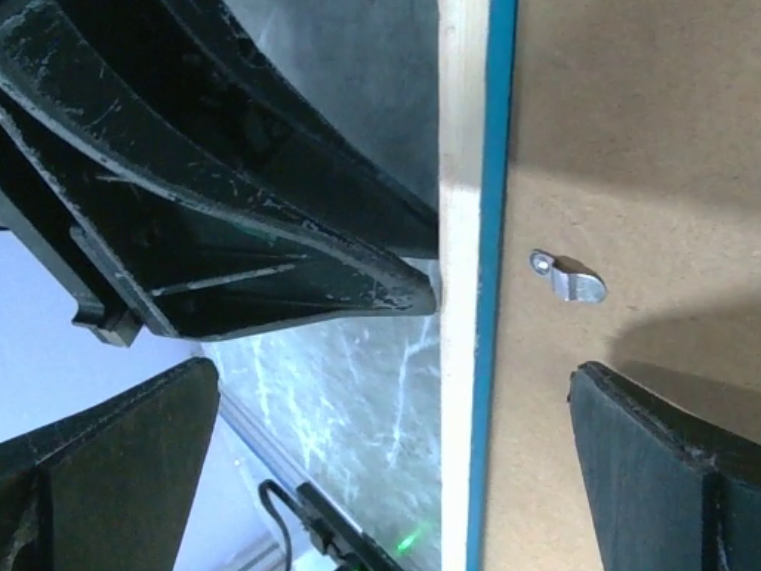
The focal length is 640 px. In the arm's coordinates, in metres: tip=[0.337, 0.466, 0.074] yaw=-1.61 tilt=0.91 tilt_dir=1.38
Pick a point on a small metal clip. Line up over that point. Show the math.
Small metal clip: pixel (579, 286)
Spot straight below the gripper: (523, 294)
Gap right in the image: about 0.015 m
Gap up in the image: about 0.014 m
Image right, in the arm's axes = (cos(yaw), sin(yaw)) = (cos(-1.61), sin(-1.61)) = (-0.039, -0.999)
Image up, in the arm's axes = (-sin(yaw), cos(yaw)) = (0.999, -0.039)
Move = gap right * image right + gap up * image up = 0.015 * (-0.039, -0.999) + 0.014 * (0.999, -0.039) = (0.013, -0.016) m
Goal = tip + move = (0.337, 0.466) + (0.013, -0.016) = (0.350, 0.450) m
Length of the move = sqrt(0.013^2 + (-0.016)^2) = 0.021 m
Already lined up (within 0.02 m)? 0.021 >= 0.02, so no
